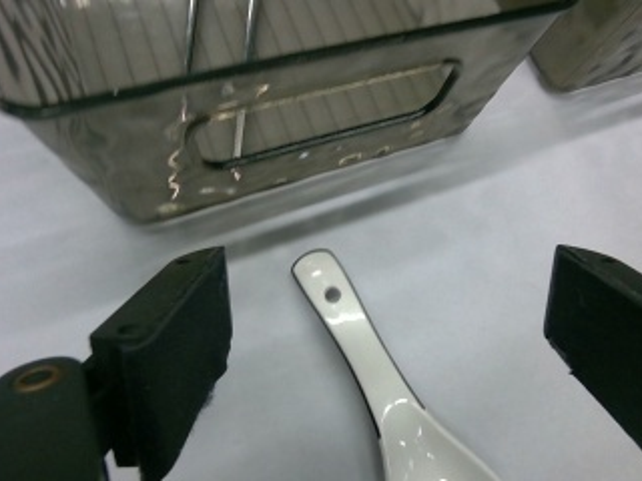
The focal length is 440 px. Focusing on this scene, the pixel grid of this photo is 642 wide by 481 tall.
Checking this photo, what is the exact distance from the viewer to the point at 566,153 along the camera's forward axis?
0.637ft

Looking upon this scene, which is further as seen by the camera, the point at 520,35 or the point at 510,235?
the point at 510,235

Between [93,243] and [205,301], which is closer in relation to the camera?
[205,301]

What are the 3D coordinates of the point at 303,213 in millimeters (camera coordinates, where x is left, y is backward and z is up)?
(6, -174, 11)

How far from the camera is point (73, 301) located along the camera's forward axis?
156mm

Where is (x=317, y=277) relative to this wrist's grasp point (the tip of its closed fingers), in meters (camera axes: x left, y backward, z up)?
(0.019, -0.051, -0.006)

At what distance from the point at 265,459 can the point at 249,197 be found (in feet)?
0.31

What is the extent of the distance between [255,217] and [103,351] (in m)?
0.11

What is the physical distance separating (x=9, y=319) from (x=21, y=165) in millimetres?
57

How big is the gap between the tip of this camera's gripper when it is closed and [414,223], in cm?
6.9

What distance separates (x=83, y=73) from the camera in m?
0.18

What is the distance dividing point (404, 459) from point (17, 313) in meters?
0.14

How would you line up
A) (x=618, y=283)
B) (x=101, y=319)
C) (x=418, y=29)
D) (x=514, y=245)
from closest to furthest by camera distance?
(x=618, y=283), (x=418, y=29), (x=101, y=319), (x=514, y=245)

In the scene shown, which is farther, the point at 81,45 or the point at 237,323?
the point at 81,45

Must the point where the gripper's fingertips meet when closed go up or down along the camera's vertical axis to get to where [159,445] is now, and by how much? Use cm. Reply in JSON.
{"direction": "down", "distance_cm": 2.5}

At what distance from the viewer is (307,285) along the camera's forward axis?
16.3 cm

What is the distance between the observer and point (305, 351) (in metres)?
0.16

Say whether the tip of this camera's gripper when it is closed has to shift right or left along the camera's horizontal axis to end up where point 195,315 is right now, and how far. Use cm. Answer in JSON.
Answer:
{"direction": "left", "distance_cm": 4.2}

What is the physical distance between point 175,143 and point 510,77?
0.538 feet

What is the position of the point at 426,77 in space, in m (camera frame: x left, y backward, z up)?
(-0.034, -0.139, 0.053)

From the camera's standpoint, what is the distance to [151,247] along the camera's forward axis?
16.4 cm

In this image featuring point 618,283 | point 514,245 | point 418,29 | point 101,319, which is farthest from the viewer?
point 514,245

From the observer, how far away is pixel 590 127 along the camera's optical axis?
0.20 meters

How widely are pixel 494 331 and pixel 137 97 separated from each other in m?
0.15

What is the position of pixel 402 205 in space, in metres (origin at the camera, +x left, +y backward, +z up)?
(-0.034, -0.179, 0.015)

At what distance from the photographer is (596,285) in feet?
0.26

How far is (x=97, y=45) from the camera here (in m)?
0.19
